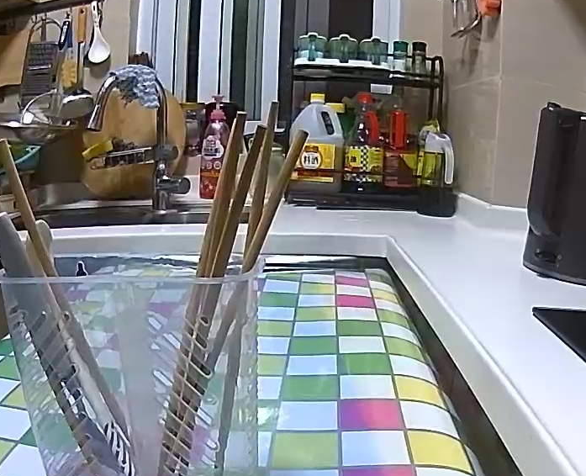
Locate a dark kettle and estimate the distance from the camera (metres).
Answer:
(575,197), 0.630 metres

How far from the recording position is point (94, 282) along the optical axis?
0.25 meters

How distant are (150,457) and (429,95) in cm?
128.7

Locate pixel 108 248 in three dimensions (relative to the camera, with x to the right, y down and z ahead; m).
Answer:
(-0.334, 0.009, 0.902)

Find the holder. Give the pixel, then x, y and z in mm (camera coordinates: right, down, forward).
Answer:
(139, 390), at (-85, 81, 265)

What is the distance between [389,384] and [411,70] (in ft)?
3.48

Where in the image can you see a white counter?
(485, 306)

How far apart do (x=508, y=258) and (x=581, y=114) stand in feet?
0.88

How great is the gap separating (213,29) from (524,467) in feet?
4.92

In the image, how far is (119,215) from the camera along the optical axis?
1285mm

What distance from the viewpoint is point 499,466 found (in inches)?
13.96

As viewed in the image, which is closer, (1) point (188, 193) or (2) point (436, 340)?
(2) point (436, 340)

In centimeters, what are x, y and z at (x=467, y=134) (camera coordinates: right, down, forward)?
(39.4, -25.3, 113.8)

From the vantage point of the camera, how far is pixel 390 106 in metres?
1.31

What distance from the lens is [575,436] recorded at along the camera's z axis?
26.9cm

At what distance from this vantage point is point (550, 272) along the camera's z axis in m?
0.67

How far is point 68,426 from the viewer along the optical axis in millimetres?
275

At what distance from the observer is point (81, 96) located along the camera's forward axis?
4.426 feet

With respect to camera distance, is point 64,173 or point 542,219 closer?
point 542,219

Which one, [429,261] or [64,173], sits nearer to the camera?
[429,261]
